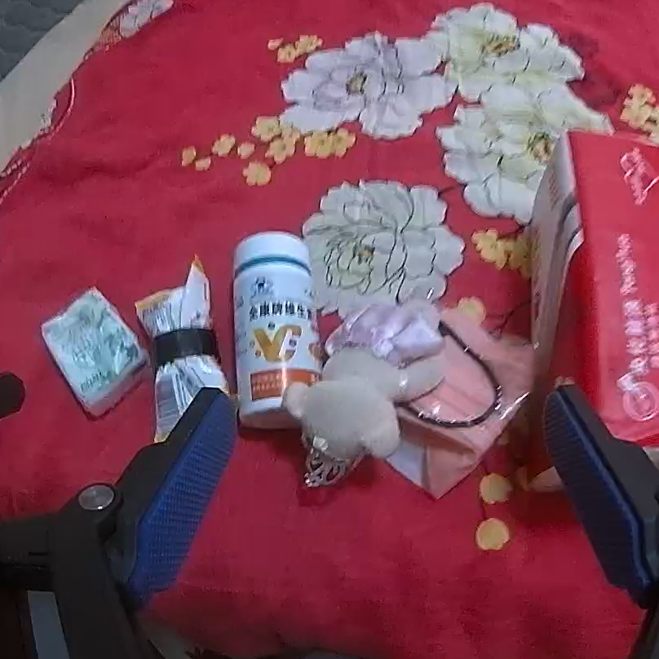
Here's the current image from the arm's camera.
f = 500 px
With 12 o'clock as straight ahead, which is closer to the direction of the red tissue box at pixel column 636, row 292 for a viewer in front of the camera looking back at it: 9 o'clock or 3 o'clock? 9 o'clock
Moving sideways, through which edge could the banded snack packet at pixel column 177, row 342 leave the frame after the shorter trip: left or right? left
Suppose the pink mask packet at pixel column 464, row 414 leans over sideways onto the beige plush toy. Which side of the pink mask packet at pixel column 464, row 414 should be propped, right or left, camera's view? left
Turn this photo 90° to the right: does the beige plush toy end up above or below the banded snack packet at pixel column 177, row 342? below
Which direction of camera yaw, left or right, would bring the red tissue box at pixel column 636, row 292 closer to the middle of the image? right
